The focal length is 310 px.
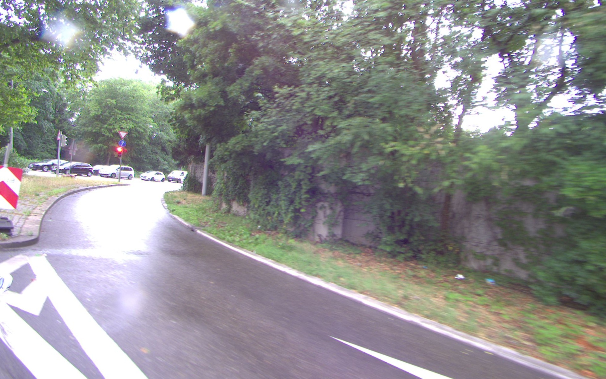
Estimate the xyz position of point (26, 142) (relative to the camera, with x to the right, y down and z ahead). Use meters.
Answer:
(-42.76, -8.20, 47.85)

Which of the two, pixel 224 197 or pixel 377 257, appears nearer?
pixel 377 257

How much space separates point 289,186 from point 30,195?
9799 mm

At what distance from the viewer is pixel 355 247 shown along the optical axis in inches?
367

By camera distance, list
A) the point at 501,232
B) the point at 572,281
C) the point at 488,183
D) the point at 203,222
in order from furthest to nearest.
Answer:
the point at 203,222 > the point at 501,232 > the point at 488,183 > the point at 572,281

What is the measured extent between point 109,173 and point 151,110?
30.2 meters

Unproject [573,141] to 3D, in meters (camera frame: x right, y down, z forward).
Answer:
(5.03, -1.02, 5.82)

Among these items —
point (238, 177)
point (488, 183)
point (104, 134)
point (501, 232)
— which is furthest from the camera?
point (104, 134)

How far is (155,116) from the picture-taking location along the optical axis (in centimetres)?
6407

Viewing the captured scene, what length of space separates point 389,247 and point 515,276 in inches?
124

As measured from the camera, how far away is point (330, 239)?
9708 mm

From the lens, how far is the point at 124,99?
5634 cm

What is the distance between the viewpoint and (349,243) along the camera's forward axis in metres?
10.5

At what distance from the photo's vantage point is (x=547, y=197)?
7451 millimetres

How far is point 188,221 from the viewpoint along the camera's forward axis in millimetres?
12219

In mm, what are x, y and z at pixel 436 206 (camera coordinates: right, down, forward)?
(3394, 203, 8028)

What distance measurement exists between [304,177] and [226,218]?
18.0 ft

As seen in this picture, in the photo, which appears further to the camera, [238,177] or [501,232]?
[238,177]

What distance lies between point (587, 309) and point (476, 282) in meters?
1.78

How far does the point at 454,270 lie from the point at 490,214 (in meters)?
1.73

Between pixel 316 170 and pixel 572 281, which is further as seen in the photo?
pixel 316 170

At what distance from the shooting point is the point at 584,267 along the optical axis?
508cm

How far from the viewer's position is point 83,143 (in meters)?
62.2
